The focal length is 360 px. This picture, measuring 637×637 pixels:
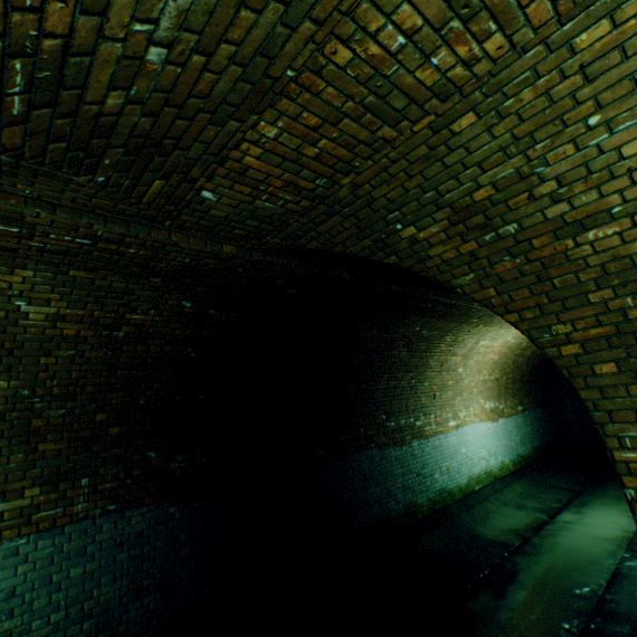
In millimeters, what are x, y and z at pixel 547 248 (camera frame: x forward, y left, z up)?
(2691, -1667, 516)

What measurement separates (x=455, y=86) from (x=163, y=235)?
2.25m

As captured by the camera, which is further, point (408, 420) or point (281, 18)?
point (408, 420)

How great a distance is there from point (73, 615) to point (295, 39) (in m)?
5.64

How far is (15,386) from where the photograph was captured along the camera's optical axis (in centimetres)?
367

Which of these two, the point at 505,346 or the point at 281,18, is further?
the point at 505,346

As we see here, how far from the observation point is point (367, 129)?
2.13m

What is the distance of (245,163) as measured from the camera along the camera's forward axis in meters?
2.27

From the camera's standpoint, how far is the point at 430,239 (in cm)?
298

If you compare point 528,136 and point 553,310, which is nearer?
point 528,136

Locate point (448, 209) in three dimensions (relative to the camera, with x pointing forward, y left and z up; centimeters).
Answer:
(272, -97, 82)

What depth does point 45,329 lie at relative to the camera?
3.59 metres

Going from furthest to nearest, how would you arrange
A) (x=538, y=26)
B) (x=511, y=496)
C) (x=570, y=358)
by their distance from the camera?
(x=511, y=496) → (x=570, y=358) → (x=538, y=26)

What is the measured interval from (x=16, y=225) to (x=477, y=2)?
2.97 metres

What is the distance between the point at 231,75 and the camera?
1593 millimetres

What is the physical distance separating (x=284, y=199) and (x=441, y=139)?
115 centimetres

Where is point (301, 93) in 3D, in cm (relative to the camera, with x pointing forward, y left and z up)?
(182, 9, 116)

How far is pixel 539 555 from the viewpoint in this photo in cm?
742

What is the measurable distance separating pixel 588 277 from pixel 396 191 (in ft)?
4.98

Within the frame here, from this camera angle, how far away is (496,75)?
1.88 m

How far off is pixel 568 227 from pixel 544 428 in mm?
14944

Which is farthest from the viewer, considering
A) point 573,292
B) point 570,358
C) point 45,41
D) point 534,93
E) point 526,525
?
point 526,525

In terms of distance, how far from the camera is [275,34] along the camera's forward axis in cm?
147
